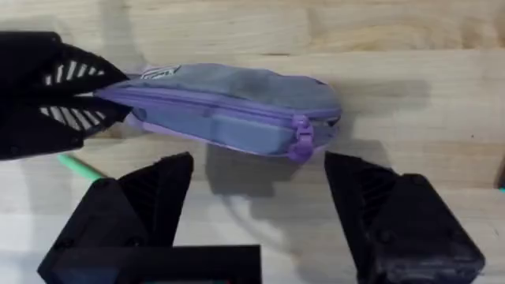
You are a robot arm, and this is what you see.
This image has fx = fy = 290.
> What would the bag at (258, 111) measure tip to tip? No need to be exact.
18 centimetres
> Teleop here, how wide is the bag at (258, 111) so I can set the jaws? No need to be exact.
7 centimetres
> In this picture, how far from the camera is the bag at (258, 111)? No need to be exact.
21 centimetres
